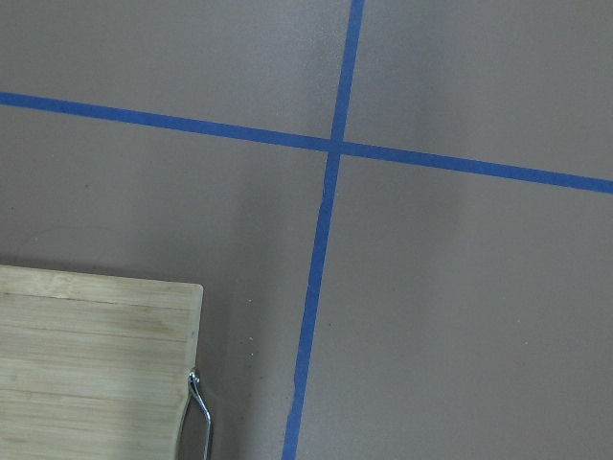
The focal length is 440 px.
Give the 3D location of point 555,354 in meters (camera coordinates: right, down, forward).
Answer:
(0.195, 0.099, 0.346)

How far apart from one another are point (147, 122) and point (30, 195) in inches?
4.26

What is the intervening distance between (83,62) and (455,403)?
0.400 metres

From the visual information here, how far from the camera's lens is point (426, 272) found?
1.145ft

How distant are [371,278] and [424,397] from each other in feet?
0.328

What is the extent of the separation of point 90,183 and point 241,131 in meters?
0.126

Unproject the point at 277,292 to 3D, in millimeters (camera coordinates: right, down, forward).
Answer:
(-23, 50, 345)

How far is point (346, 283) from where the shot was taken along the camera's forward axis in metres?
0.347

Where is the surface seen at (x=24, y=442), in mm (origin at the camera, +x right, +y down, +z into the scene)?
(-203, 153, 315)

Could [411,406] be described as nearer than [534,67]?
Yes

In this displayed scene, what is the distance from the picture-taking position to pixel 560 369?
1.133ft

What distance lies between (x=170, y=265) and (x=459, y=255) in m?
0.228

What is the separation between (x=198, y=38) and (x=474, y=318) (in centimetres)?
31.5

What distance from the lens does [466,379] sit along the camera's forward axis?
343 millimetres

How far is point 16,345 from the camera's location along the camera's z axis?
320mm

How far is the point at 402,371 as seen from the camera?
1.123 feet

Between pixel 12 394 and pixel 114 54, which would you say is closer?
pixel 12 394

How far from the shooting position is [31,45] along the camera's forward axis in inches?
14.03

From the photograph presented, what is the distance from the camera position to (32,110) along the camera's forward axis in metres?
0.352

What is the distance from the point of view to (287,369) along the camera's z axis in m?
0.340
